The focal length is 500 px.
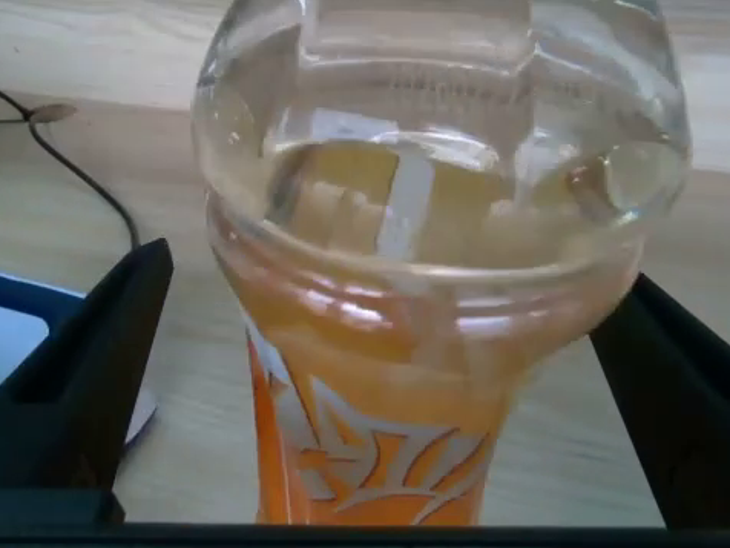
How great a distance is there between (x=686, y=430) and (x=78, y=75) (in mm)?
563

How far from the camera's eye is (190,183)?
0.380 metres

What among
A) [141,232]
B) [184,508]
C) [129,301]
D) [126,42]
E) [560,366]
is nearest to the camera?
[129,301]

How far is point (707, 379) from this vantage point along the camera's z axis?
0.280 feet

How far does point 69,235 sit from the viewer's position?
322 millimetres

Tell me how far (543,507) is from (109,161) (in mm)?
386

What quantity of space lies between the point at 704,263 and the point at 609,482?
0.619 ft

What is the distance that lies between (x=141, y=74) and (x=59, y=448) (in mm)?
489

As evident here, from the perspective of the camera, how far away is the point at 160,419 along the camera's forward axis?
22.0 cm

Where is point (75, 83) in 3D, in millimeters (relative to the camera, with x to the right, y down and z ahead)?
(-289, -190, 487)

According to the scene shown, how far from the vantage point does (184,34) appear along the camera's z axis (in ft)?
1.445

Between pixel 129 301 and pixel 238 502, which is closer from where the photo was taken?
pixel 129 301

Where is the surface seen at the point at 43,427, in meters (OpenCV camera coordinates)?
(-0.045, 0.022, 0.068)

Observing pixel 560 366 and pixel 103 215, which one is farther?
pixel 103 215

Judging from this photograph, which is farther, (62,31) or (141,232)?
(62,31)

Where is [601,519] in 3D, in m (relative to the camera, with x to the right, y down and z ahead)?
(0.092, 0.095, 0.201)

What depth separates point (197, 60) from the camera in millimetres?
455

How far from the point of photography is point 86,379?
7.8 centimetres

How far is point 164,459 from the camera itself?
0.206 m

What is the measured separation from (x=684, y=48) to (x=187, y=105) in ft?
1.362

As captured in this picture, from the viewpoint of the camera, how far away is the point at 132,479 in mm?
200

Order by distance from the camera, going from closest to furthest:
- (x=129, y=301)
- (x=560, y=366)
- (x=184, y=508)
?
1. (x=129, y=301)
2. (x=184, y=508)
3. (x=560, y=366)

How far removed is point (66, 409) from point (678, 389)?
0.096 m
